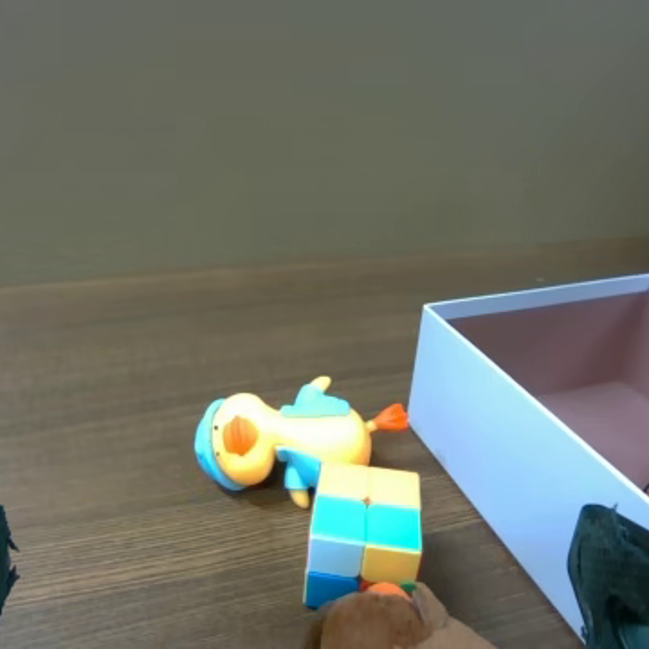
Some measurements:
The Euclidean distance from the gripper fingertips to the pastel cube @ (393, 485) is 0.200 m.
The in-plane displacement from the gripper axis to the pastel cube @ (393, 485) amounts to 0.049 m right and 0.122 m down.
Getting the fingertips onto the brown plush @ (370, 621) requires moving 0.028 m right, 0.113 m down and 0.069 m forward.
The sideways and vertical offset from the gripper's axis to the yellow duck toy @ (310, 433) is 0.010 m right and 0.125 m down.
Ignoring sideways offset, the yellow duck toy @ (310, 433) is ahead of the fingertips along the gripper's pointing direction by 0.196 m.
